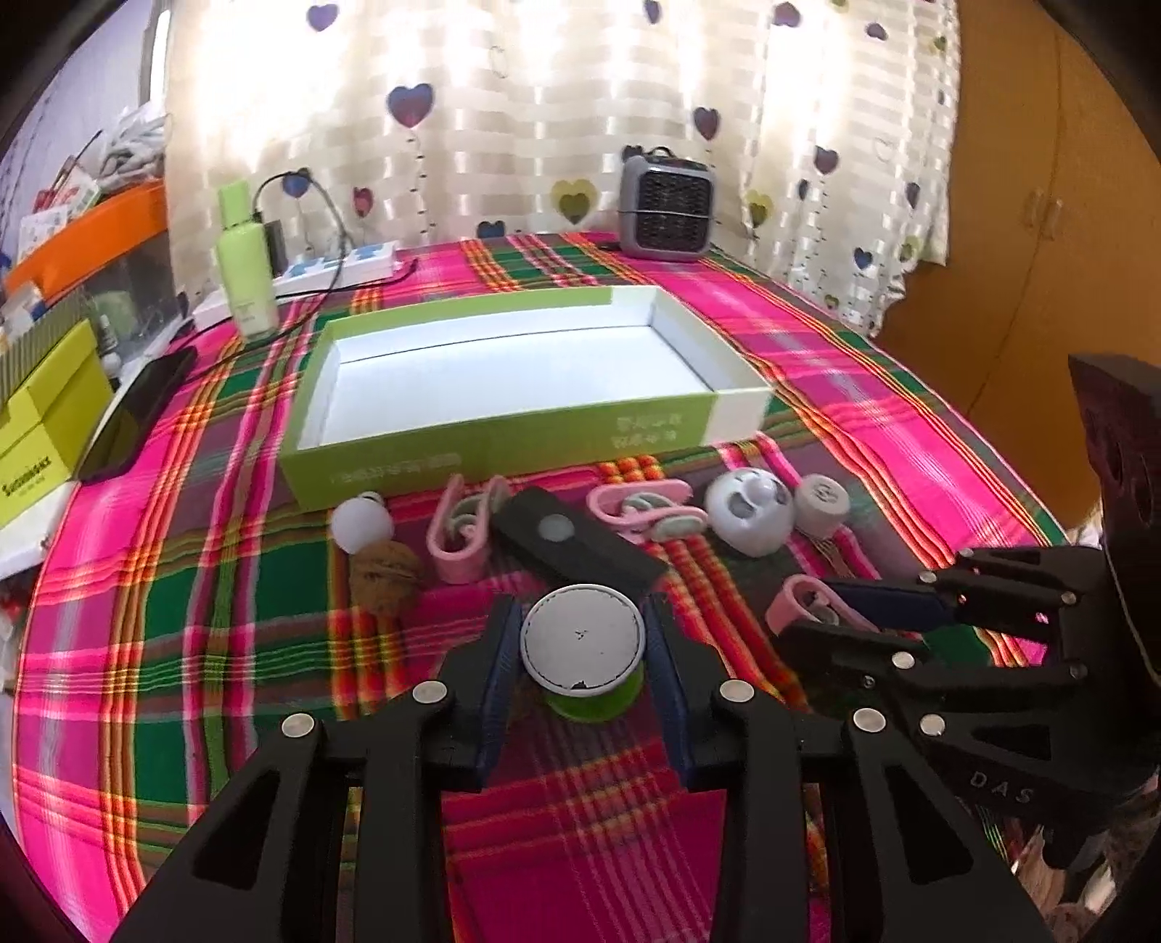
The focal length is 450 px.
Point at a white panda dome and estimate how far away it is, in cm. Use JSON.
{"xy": [749, 512], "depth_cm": 17.6}
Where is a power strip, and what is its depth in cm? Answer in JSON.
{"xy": [342, 265], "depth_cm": 38.2}
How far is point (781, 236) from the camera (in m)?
0.665
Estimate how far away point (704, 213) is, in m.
0.439
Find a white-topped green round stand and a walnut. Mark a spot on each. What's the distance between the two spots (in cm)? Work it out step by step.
White-topped green round stand: pixel (583, 639), depth ≈ 9.3 cm
Walnut: pixel (383, 574), depth ≈ 14.1 cm
Difference across the image ≈ 6.8 cm
Depth difference = 14.1 − 9.3 = 4.8 cm
Distance = √(difference across the image² + depth difference²) = √(6.8² + 4.8²) = 8.3 cm
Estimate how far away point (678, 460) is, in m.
0.220
